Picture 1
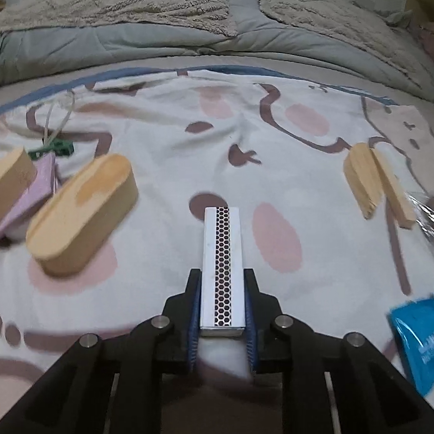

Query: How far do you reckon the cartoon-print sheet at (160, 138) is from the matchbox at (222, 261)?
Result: 116 mm
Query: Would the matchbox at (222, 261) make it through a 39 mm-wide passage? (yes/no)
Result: yes
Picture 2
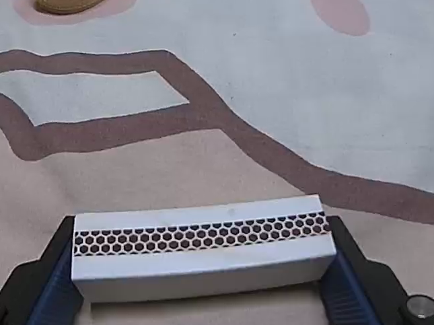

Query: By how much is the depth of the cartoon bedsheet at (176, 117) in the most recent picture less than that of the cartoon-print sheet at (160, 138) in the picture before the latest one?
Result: 42 mm
